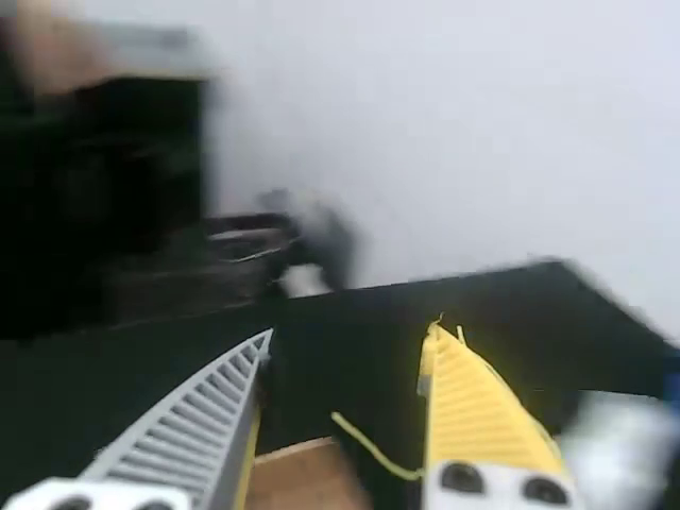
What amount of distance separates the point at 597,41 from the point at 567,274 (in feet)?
1.152

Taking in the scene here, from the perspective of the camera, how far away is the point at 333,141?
133.2 cm

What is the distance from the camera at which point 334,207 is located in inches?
56.16

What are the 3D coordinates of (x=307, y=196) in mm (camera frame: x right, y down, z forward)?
(-63, -169, 1531)

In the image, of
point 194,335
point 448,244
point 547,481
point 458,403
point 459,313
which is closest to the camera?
point 547,481

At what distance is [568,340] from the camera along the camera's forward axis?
2.142 feet

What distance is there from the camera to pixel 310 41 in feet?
4.254

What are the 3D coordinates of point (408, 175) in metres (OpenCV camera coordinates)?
(0.186, -0.169, 1.111)

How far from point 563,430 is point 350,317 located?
26.5 cm

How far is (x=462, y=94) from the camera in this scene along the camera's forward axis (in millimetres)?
919

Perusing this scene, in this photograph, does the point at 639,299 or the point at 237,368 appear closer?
the point at 237,368

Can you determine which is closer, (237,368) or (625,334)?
(237,368)

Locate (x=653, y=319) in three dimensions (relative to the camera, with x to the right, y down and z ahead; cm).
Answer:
(48.4, 10.4, 71.9)

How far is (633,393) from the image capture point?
1.932 feet

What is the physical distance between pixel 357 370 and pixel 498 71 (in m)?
0.596

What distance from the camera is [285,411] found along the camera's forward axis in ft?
1.548

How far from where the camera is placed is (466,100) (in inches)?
36.06

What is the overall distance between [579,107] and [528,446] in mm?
782

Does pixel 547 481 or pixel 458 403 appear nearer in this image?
pixel 547 481

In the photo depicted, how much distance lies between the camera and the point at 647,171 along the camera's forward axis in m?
0.680

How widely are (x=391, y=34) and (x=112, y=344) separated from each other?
0.851 meters

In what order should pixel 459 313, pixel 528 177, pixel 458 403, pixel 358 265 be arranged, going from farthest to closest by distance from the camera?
1. pixel 358 265
2. pixel 528 177
3. pixel 459 313
4. pixel 458 403

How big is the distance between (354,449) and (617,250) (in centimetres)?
54.3
